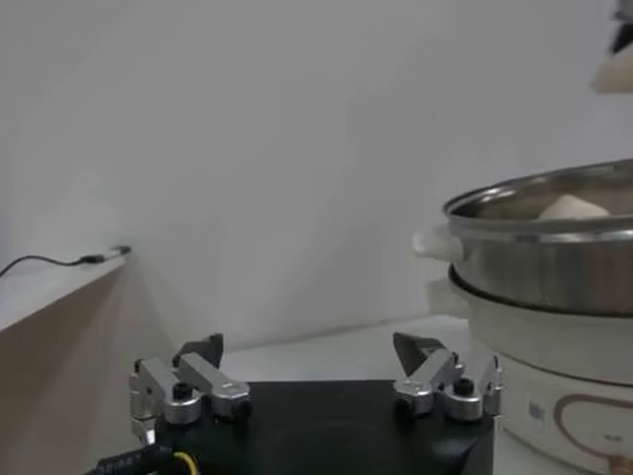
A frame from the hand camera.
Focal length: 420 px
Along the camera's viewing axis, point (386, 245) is 0.711 m out.
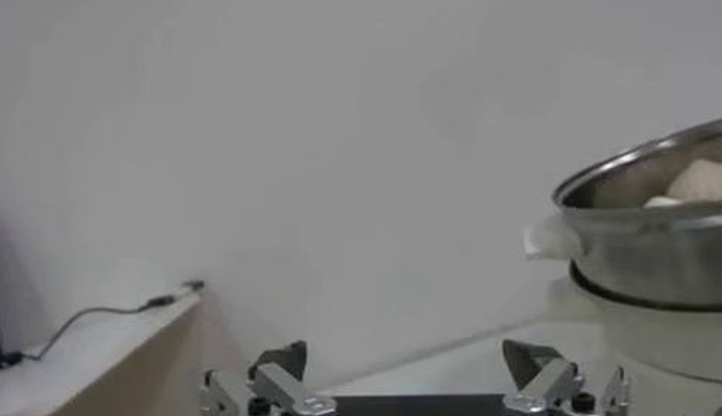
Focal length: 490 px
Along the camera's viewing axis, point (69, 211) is 0.755 m out.
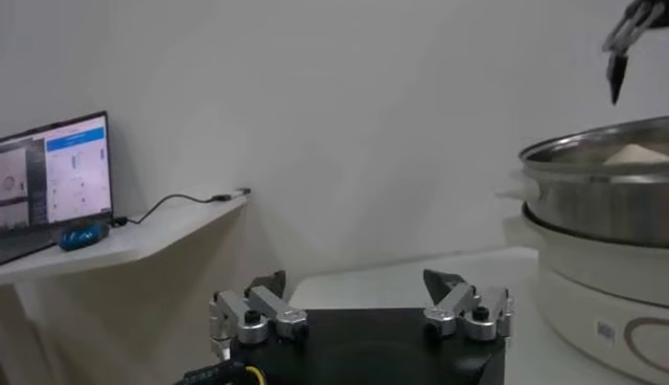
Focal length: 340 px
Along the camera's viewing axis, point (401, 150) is 0.680 m out.
